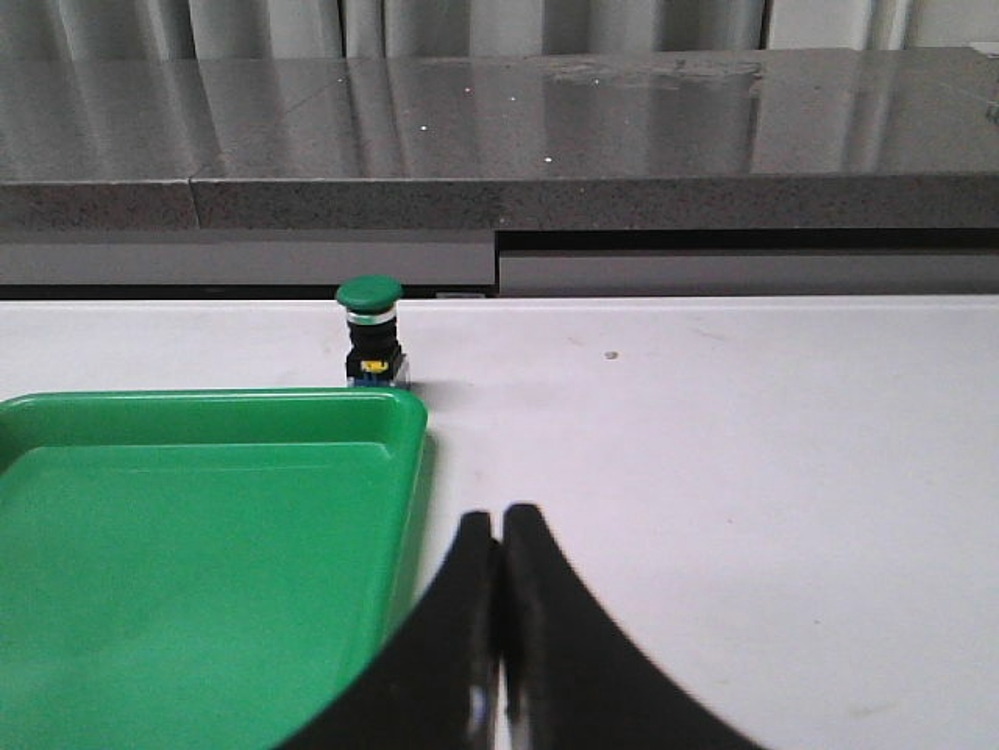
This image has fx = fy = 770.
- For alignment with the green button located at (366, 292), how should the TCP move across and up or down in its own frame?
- 3.1 in left / 1.9 in down
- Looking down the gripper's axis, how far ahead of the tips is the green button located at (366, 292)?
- roughly 12.7 in
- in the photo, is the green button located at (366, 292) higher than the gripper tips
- yes
